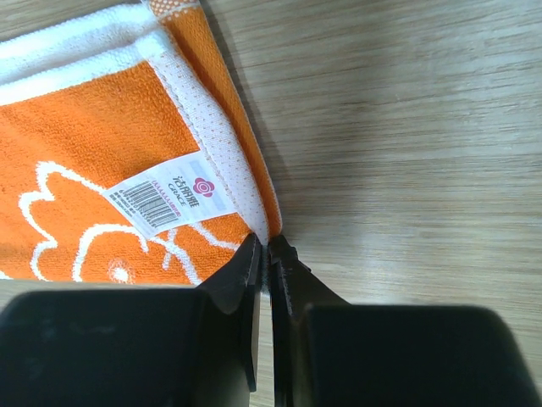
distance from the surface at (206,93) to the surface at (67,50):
1.9 in
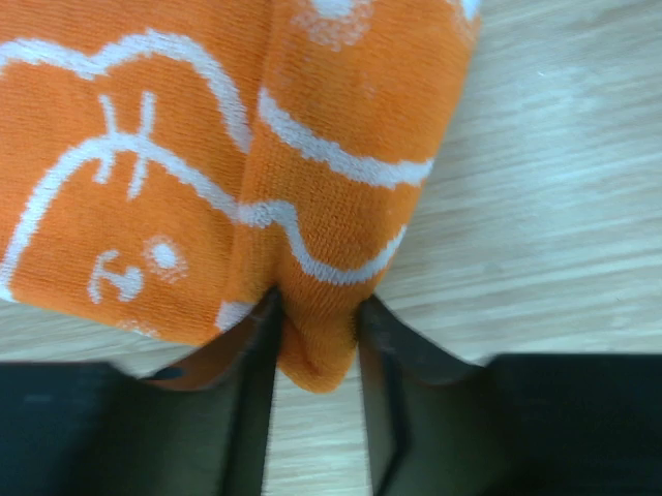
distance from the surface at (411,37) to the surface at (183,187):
3.1 in
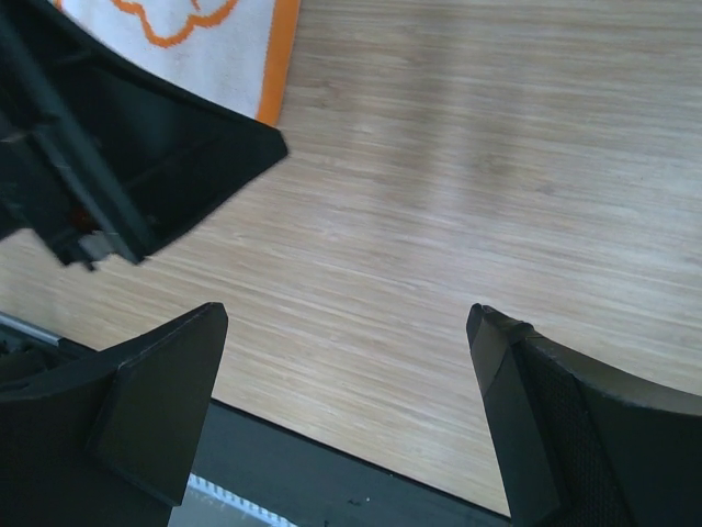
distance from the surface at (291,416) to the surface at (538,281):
9.3 in
